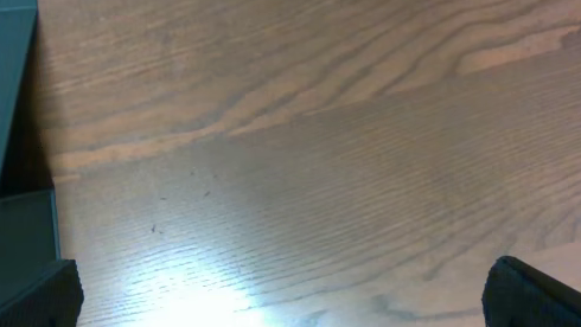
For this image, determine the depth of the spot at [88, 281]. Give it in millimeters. It's about 348 mm away.
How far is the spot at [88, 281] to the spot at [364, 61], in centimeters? approx 32.8 cm
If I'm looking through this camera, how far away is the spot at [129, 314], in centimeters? Around 35.4 cm.
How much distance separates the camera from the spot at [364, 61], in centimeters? Depth: 35.6 cm.
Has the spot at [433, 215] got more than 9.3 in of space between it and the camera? Yes
